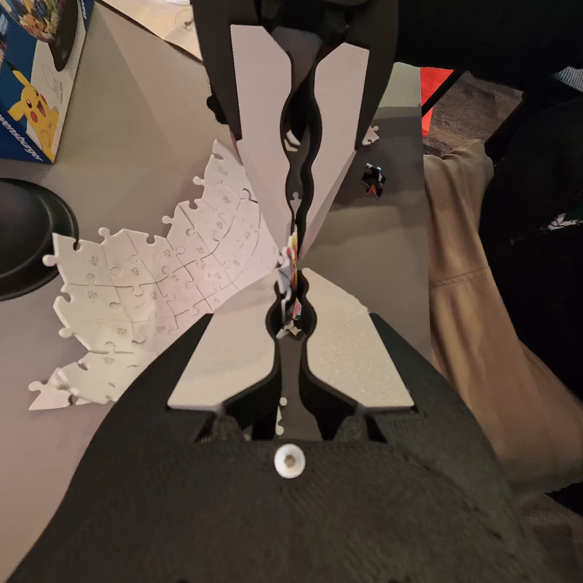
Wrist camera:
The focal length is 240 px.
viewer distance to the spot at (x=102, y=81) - 22 cm
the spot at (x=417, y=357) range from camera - 8 cm
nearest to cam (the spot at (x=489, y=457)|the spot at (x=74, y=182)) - the spot at (x=489, y=457)
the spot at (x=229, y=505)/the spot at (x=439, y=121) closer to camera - the spot at (x=229, y=505)
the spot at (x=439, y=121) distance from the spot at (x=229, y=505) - 200 cm
